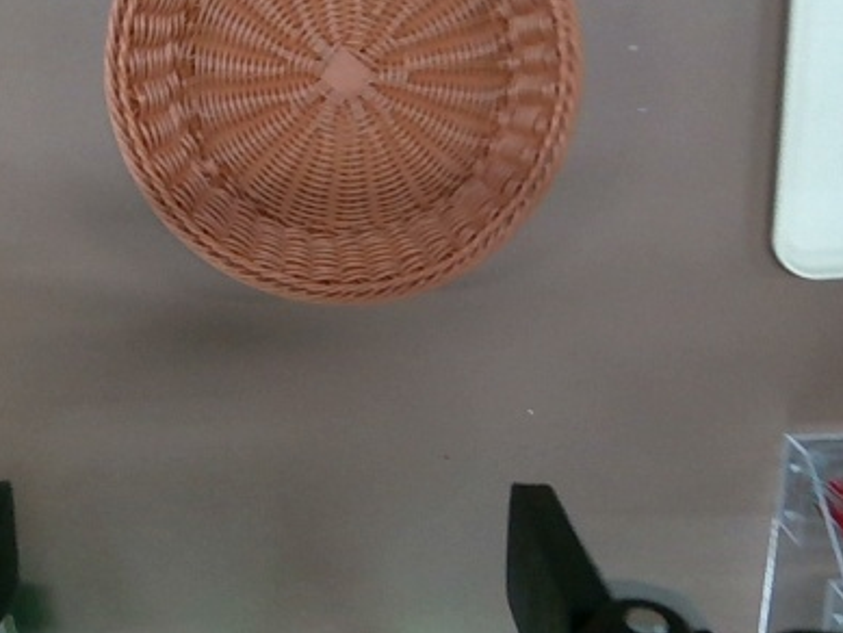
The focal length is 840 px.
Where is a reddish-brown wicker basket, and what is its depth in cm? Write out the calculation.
Pixel: (347, 33)
Edge pixels: (107, 61), (579, 61)
Size in the image = 579 − 107 = 472 px
True size ≈ 29.1 cm
Depth = focal length × true size / size in the image = 840 × 29.1 / 472 = 51.8 cm
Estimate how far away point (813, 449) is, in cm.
63.8
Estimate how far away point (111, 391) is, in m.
0.639
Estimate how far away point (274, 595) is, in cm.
68.4
